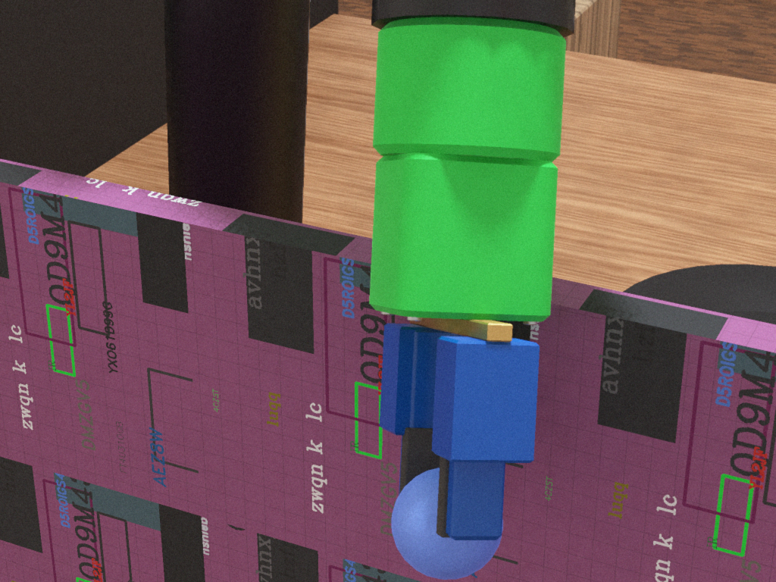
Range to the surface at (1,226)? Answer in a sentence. The surface at (1,226) has a depth from the camera of 70.4 cm.
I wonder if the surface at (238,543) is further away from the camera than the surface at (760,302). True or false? False.
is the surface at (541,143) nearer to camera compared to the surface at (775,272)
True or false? True.
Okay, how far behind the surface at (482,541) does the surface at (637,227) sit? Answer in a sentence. Subtracting the depth of the surface at (482,541) from that of the surface at (637,227) gives 84.8 cm.
